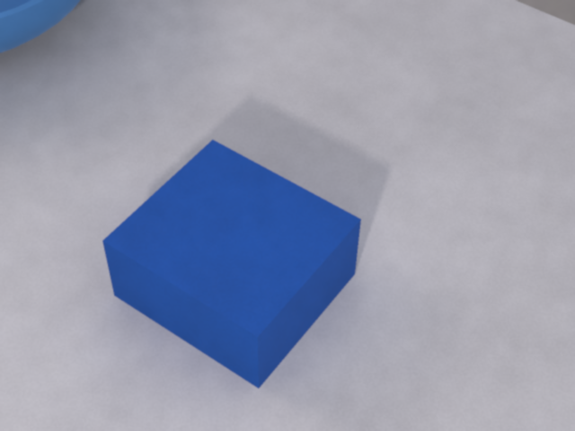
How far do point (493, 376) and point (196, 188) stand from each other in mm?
113

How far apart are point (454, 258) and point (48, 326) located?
14.0cm

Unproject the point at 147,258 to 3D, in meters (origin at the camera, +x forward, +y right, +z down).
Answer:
(0.297, -0.043, 0.013)

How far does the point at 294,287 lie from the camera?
0.290 meters

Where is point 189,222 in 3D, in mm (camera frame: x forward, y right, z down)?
(307, -31, 2)

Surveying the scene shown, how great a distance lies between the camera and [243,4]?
427 mm

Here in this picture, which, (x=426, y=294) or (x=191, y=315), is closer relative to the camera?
(x=191, y=315)

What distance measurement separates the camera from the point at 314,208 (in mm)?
311

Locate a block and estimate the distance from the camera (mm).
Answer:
[234,259], 297 mm

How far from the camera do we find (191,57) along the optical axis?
1.323 ft

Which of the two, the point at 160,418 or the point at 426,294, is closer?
the point at 160,418

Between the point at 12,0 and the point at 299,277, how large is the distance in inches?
8.29

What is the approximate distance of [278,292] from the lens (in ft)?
0.949

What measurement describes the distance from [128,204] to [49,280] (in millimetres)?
42

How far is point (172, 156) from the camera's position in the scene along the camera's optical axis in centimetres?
36.6

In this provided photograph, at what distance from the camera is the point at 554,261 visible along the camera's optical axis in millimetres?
336

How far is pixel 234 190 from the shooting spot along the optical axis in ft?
1.035

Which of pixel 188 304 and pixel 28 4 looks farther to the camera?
pixel 28 4
